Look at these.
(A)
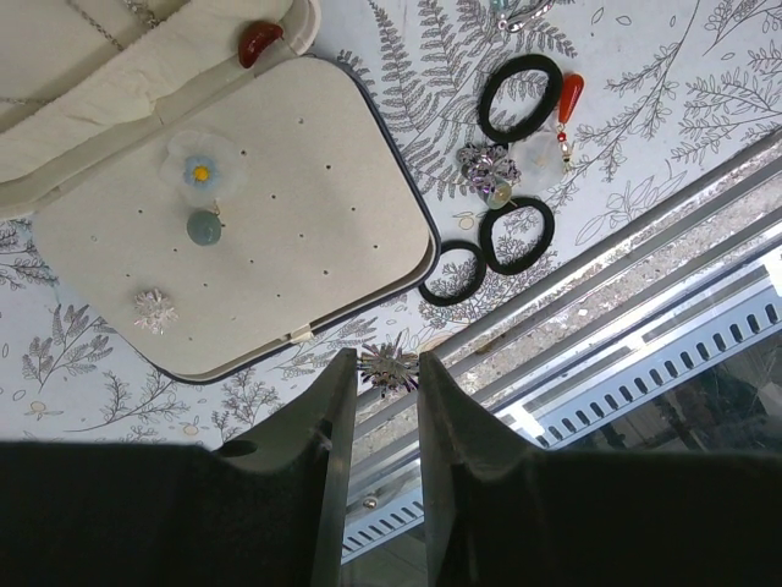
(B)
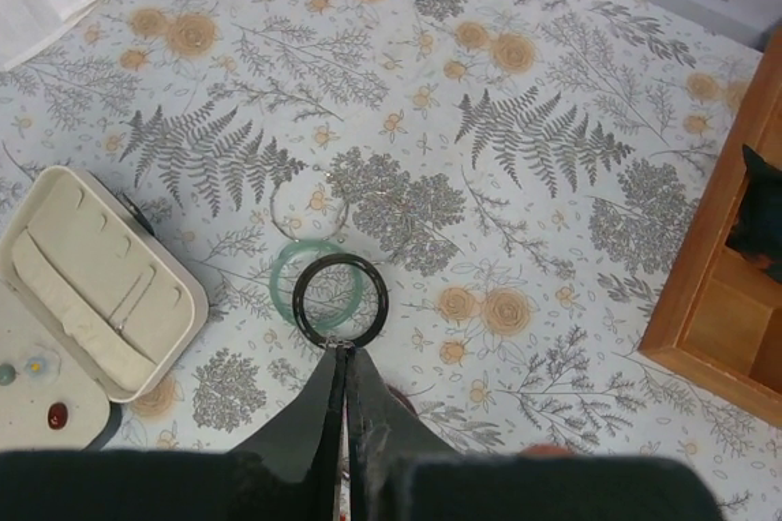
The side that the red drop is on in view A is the right.
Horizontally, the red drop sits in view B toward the left.
